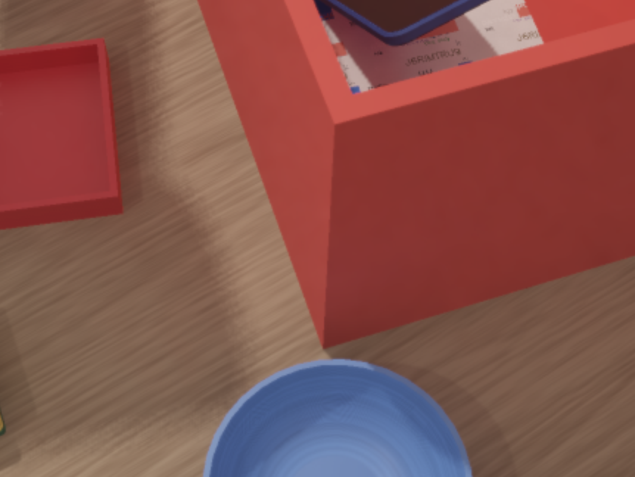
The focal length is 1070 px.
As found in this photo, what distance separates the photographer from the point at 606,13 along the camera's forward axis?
0.704 metres

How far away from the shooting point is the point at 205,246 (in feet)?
2.039

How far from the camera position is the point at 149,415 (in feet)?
1.877

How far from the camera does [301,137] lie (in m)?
0.474

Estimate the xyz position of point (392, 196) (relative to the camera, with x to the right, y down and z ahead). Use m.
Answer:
(0.032, -0.018, 0.463)

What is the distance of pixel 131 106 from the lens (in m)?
0.667

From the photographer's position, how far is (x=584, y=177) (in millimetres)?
509

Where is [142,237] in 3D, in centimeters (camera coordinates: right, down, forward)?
(-10.3, 0.0, 62.4)

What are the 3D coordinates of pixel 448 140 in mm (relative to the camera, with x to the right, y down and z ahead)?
(53, -40, 437)

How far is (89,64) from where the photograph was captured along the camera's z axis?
2.226ft

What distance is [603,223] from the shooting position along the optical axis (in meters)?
0.565

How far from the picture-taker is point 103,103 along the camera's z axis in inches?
25.32
